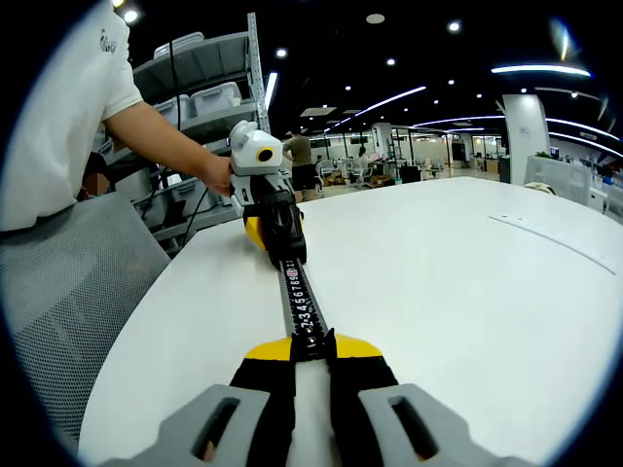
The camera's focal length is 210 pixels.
Of the blade located at (297, 287) and the surface at (144, 276), the one farther from the camera is the surface at (144, 276).
Judging by eye, the surface at (238, 222) is 21 inches from the camera.
Of the surface at (168, 134) and the surface at (342, 212), the more remote from the camera is the surface at (342, 212).
Between the surface at (301, 327) and the surface at (433, 200), the one more in the foreground is the surface at (301, 327).
The distance of the blade located at (297, 287) from the surface at (168, 134) is about 14 inches.
